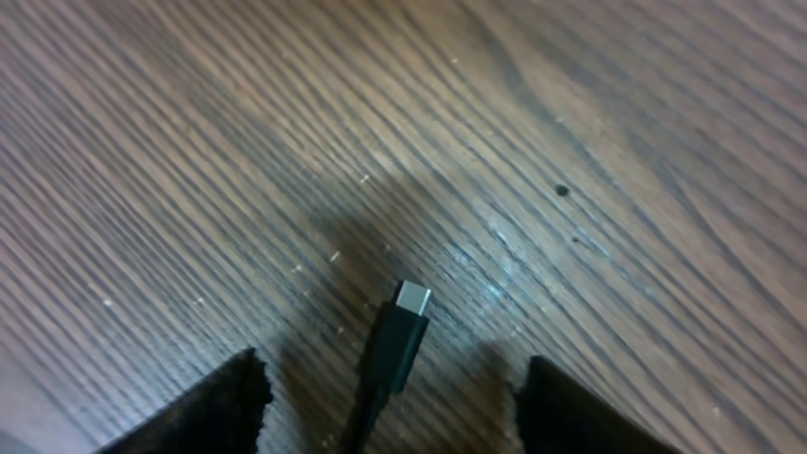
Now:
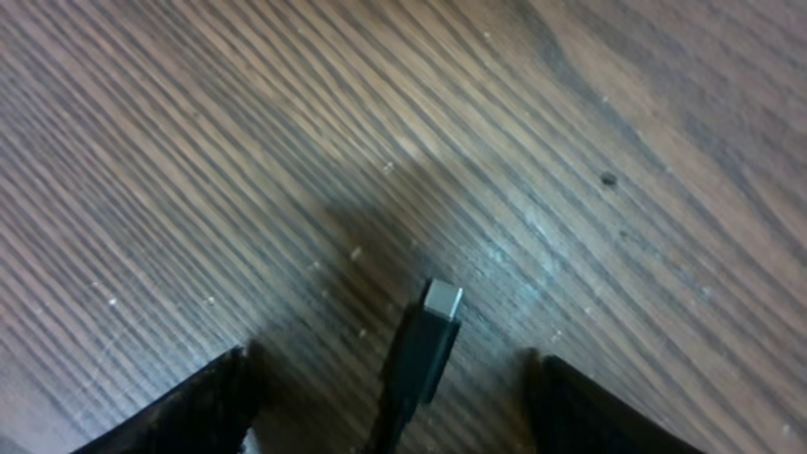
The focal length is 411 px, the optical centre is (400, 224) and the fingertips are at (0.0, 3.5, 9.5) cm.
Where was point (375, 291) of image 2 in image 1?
[352, 292]
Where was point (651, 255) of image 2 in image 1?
[599, 259]
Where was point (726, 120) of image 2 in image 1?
[665, 139]
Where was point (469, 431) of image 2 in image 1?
[438, 419]
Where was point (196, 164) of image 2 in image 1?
[187, 175]
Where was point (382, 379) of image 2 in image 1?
[359, 372]
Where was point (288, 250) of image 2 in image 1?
[273, 254]
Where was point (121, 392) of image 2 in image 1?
[115, 388]
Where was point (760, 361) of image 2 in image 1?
[695, 352]
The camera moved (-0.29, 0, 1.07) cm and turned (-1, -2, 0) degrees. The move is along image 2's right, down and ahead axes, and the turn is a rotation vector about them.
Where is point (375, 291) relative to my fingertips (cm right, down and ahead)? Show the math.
In image 1: (352, 292)
Lens distortion: small
Corrected for the turn = (352, 292) rotated by (1, 2, 0) degrees = (367, 284)
Shift in x = 367 - 375 = -8 px, too small to triangulate
Depth by eye ≈ 10.2 cm
Right of the camera = (x - centre x) × depth / focal length = (375 - 400) × 10.2 / 411 = -0.6 cm
Down from the camera = (y - centre y) × depth / focal length = (291 - 224) × 10.2 / 411 = 1.7 cm
Offset = (right, down, depth) - fingertips = (-0.6, 1.7, 10.2) - (0.0, 3.5, 9.5) = (-0.6, -1.8, 0.7) cm
Is that point where the fingertips would close? maybe
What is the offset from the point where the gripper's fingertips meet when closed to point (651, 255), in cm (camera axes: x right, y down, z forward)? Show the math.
In image 1: (599, 259)
Lens distortion: small
Corrected for the turn = (599, 259) rotated by (1, 2, 0) degrees = (617, 252)
Shift in x = 617 - 651 = -34 px
Pixels from centre = 617 - 400 = 217 px
Depth = (focal length × move right - pixels from centre × move ahead) / shift = (411 × (-0.29) - 217 × 1.07) / (-34) = (-119.19 - 232.19) / (-34) = -351.38 / (-34) = 10.3 cm
Right of the camera = (x - centre x) × depth / focal length = (651 - 400) × 10.3 / 411 = 6.3 cm
Down from the camera = (y - centre y) × depth / focal length = (255 - 224) × 10.3 / 411 = 0.8 cm
Offset = (right, down, depth) - fingertips = (6.3, 0.8, 10.3) - (0.0, 3.5, 9.5) = (6.3, -2.7, 0.8) cm
Is that point where the fingertips would close? no
